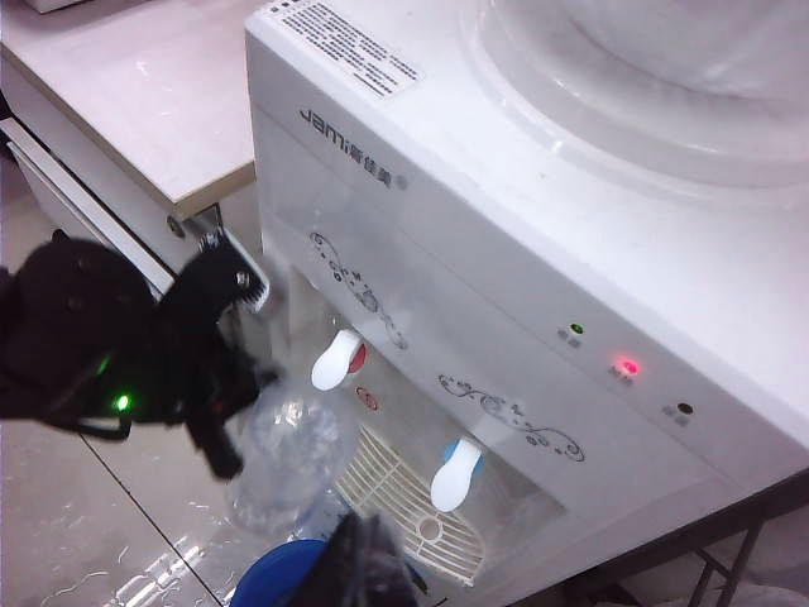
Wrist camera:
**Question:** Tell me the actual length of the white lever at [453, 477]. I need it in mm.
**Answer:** Roughly 43 mm at its longest.

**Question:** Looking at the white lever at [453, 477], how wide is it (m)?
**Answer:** Roughly 0.017 m.

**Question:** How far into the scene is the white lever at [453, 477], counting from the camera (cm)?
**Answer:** Depth: 32.4 cm.

